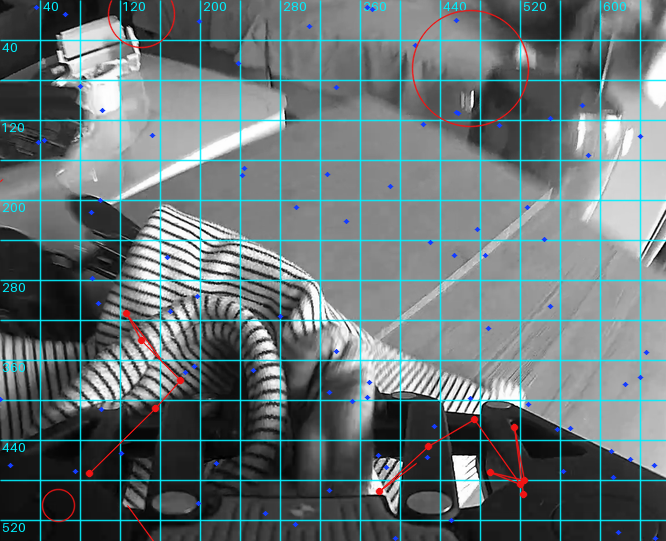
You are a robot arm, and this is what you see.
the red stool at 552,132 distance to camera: 53.6 cm
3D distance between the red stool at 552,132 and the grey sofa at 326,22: 91.2 cm
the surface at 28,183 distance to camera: 18.0 cm
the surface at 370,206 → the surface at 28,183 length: 27.7 cm
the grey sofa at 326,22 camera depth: 117.3 cm
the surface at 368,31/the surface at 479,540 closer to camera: the surface at 479,540
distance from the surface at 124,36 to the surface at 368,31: 67.9 cm
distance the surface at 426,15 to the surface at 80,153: 109.7 cm
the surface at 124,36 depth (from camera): 95.4 cm
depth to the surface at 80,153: 68.8 cm
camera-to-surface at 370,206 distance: 38.2 cm
